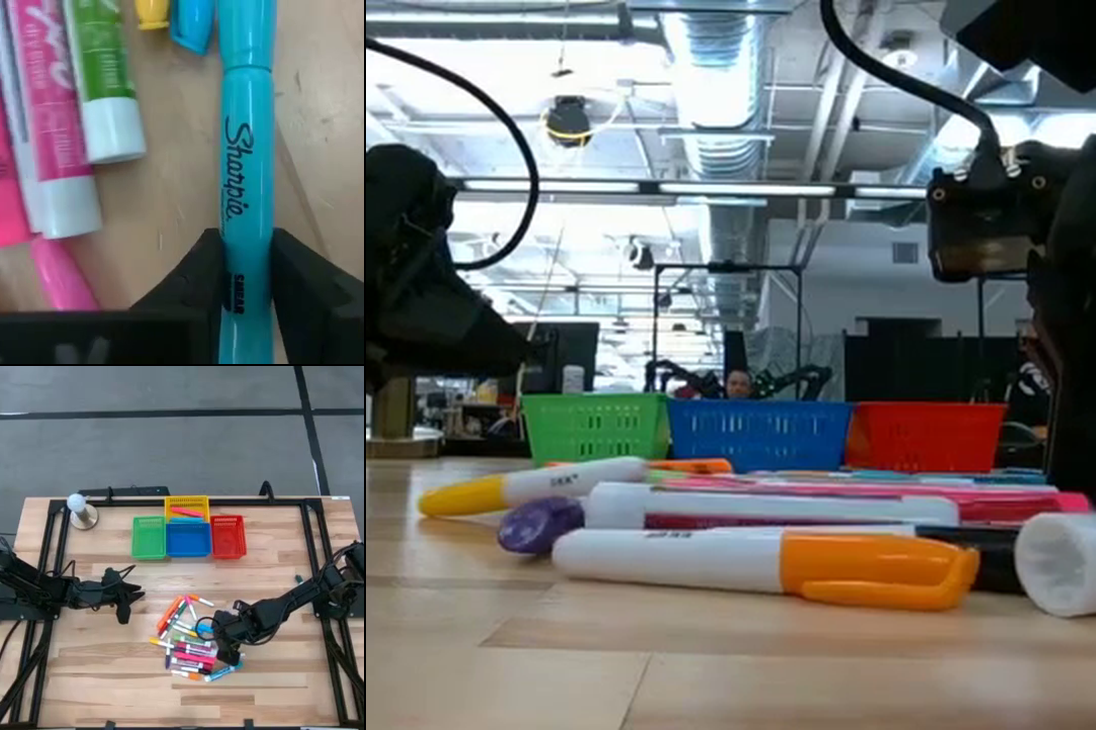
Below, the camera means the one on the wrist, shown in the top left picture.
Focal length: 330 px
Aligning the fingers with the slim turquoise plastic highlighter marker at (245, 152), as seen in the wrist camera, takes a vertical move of 32 mm up.
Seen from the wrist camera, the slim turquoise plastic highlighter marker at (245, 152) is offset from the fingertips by 2 mm left.
